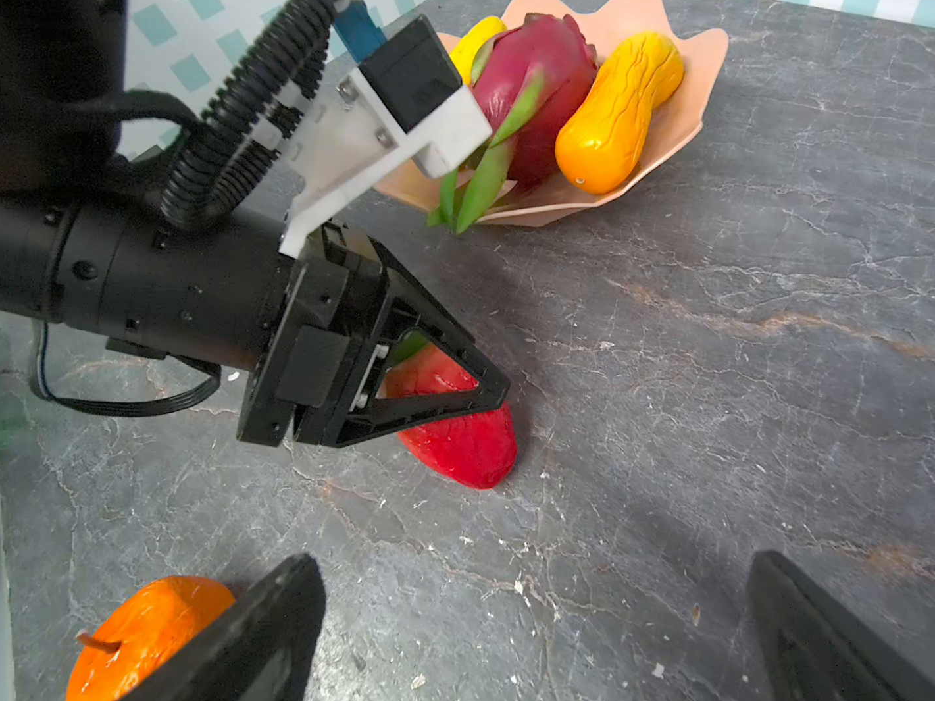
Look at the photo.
Operator: From the camera's viewpoint, would 'go left of the glossy round orange plastic fruit seen at 152,625' be a good hint for finding the yellow fruit seen at 600,140?
Robot: no
Operator: If the dragon fruit seen at 534,68 drifted to the left in the image, would it gain clearance from the glossy round orange plastic fruit seen at 152,625?
Robot: no
